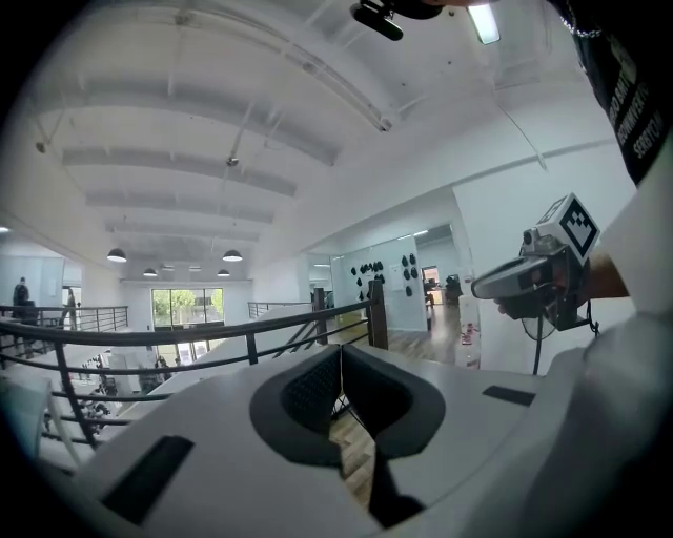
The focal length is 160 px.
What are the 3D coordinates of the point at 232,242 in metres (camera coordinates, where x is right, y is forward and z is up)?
(-4.129, 5.520, 1.030)

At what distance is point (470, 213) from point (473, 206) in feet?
0.280

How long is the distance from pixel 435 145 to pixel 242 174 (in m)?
3.536

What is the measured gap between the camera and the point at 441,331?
3031 mm

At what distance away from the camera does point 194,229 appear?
4036mm

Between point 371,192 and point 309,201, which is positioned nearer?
point 371,192

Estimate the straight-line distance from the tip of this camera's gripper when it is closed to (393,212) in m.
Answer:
2.265

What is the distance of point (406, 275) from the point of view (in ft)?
12.192

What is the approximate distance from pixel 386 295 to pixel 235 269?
19.687 ft

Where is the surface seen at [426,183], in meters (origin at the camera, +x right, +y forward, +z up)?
(1.003, 1.562, 0.977)

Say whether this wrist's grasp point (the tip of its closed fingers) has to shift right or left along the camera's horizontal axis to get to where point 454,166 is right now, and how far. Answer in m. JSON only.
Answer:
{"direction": "right", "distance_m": 1.234}

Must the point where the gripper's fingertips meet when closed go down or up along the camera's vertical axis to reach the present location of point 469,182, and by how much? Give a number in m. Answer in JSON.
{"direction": "up", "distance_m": 0.970}

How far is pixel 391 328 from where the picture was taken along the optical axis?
12.915 feet

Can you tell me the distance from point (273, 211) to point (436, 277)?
627.0 centimetres

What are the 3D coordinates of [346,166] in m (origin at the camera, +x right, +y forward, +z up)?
(0.135, 2.484, 1.772)

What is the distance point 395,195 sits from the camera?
1.857 meters

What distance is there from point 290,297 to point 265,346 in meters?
1.954

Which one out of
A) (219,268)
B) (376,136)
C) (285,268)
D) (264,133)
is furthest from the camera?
(219,268)

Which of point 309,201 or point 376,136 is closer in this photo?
point 376,136

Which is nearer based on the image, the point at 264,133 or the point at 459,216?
the point at 264,133

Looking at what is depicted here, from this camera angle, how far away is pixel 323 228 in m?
2.936

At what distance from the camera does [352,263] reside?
4942 millimetres

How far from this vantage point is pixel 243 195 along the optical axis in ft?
11.527

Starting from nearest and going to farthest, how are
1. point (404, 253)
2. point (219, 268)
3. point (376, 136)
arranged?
point (376, 136)
point (404, 253)
point (219, 268)

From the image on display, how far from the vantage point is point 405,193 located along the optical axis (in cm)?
176.1

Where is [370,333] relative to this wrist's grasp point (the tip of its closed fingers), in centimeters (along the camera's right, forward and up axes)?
(39.6, 179.9, -77.2)

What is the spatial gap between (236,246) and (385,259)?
562.6 cm
